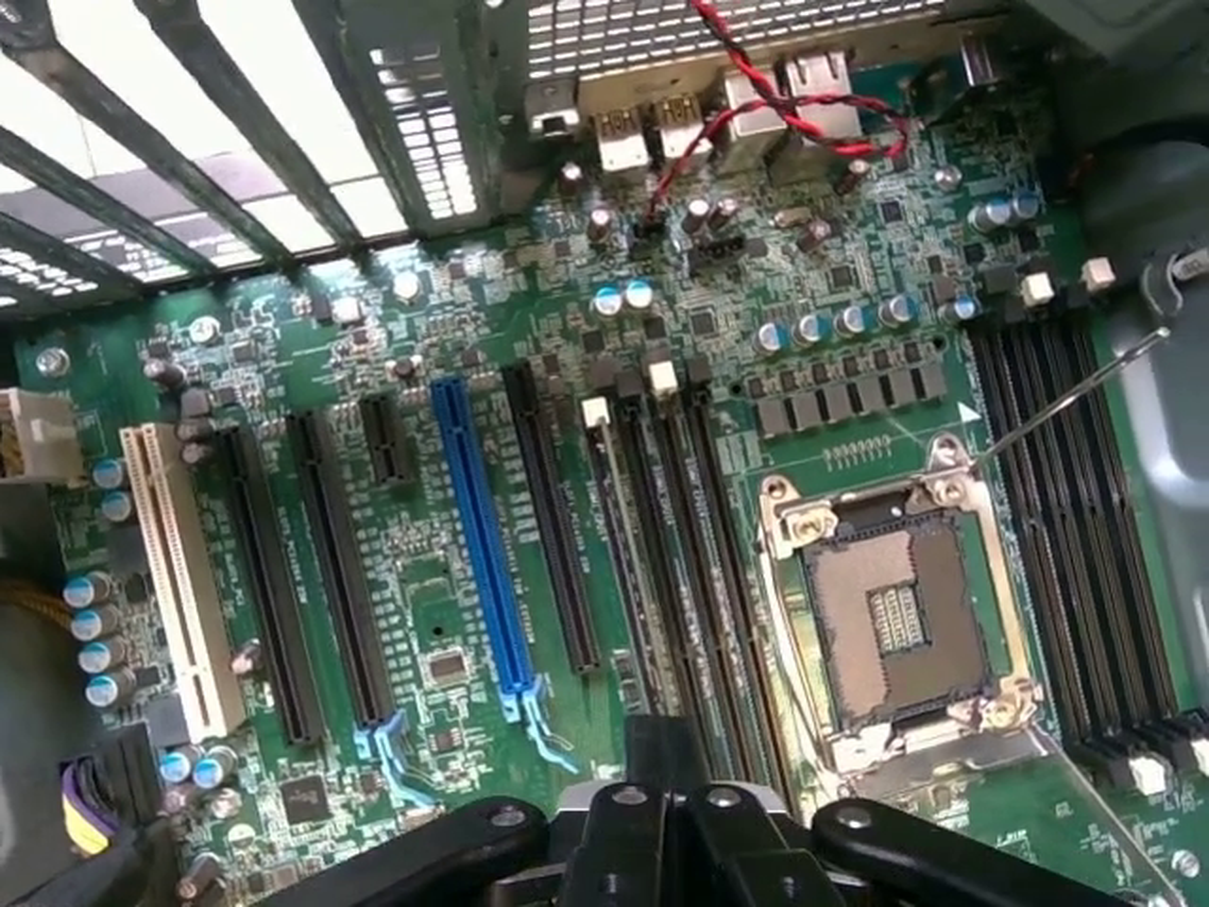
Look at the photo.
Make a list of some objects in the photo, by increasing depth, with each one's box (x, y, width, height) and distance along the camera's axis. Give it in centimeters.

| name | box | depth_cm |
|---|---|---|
| white PCI slot | [121, 423, 126, 320] | 19.6 |
| silver cylindrical capacitor | [85, 667, 51, 42] | 19.8 |
| silver cylindrical capacitor | [77, 637, 51, 38] | 19.8 |
| silver cylindrical capacitor | [70, 605, 51, 37] | 19.8 |
| silver cylindrical capacitor | [62, 571, 51, 39] | 20.0 |
| silver cylindrical capacitor | [193, 746, 45, 44] | 20.2 |
| silver cylindrical capacitor | [144, 357, 41, 32] | 20.3 |
| black PCIe slot | [215, 427, 108, 319] | 20.3 |
| silver cylindrical capacitor | [176, 852, 47, 49] | 20.4 |
| black PCIe slot | [285, 412, 110, 315] | 20.6 |
| blue PCIe slot | [431, 378, 145, 393] | 20.7 |
| black PCIe slot | [501, 361, 100, 314] | 21.0 |
| silver cylindrical capacitor | [586, 206, 28, 38] | 21.1 |
| black PCIe slot | [680, 361, 112, 435] | 21.1 |
| silver cylindrical capacitor | [680, 198, 30, 36] | 21.4 |
| silver cylindrical capacitor | [754, 321, 36, 34] | 21.8 |
| green motherboard | [19, 93, 1190, 812] | 21.9 |
| silver cylindrical capacitor | [835, 304, 32, 34] | 22.0 |
| silver cylindrical capacitor | [878, 293, 40, 36] | 22.2 |
| silver cylindrical capacitor | [967, 198, 46, 36] | 22.6 |

